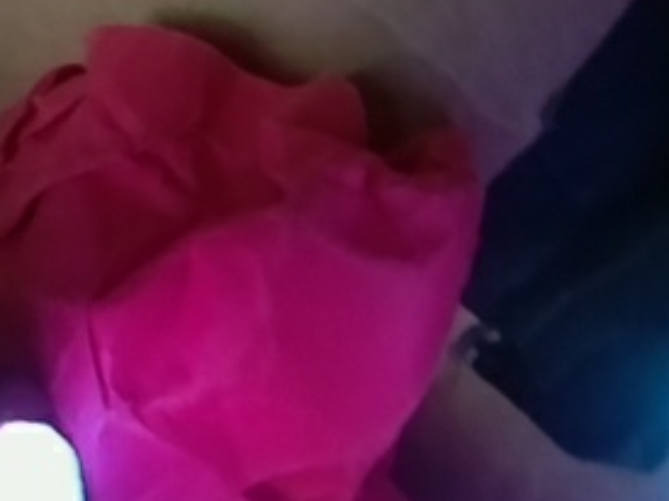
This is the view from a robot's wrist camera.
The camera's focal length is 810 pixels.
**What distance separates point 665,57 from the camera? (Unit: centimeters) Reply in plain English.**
Measured from the camera, point 665,57 is 7 cm away.

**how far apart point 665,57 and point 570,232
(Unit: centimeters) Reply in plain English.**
The direct distance between point 665,57 and point 570,232 works out to 2 cm.

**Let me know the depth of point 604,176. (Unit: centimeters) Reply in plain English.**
The camera is separated from point 604,176 by 8 cm.

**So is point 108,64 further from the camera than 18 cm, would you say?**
no

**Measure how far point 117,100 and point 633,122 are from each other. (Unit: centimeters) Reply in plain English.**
distance from point 117,100 to point 633,122 is roughly 5 cm

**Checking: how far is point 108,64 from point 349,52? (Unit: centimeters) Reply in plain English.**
Straight-line distance, point 108,64 to point 349,52: 2 cm.

